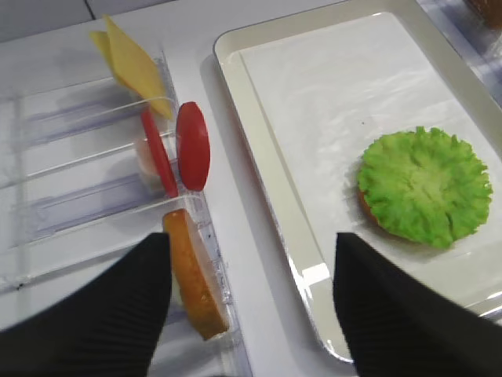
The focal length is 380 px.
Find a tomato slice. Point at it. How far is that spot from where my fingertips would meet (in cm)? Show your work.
Where the fingertips would meet: at (255, 259), depth: about 12.1 cm
Tomato slice: at (192, 139), depth: about 33.2 cm
Ahead = object depth - fingertip depth = 33.2 - 12.1 = 21.1 cm
Right of the fingertips: about -5.3 cm
Down from the fingertips: about -5.5 cm
Total distance = sqrt(ahead^2 + right^2 + down^2) = sqrt(21.1^2 + (-5.3)^2 + (-5.5)^2) = 22.4 cm
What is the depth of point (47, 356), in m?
0.057
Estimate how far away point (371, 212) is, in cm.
34.4
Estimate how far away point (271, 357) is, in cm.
31.0
